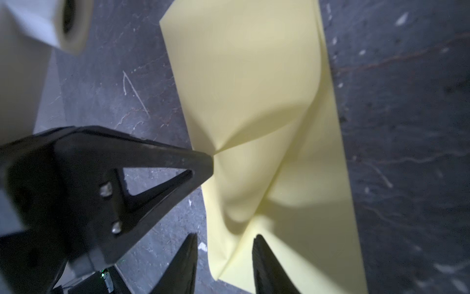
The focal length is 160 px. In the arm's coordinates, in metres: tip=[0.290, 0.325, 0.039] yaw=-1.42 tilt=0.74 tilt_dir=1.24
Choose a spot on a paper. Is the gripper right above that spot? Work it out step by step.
Paper: pixel (247, 49)
Spot straight below the gripper: (245, 222)
Error right in the picture ≈ 0.001 m
Error up in the picture ≈ 0.101 m
Picture right, in the arm's axes = (cos(yaw), sin(yaw)) = (cos(-1.42), sin(-1.42)) = (0.150, -0.989)
Picture up, in the arm's axes = (-sin(yaw), cos(yaw)) = (0.989, 0.150)
Move = error right × picture right + error up × picture up = 0.001 × (0.150, -0.989) + 0.101 × (0.989, 0.150) = (0.100, 0.014) m
Goal = tip + move = (0.290, 0.325) + (0.100, 0.014) = (0.390, 0.339) m
Length of the move = √(0.100² + 0.014²) = 0.101 m
Lined up (within 0.02 m)? 0.101 ≥ 0.02, so no
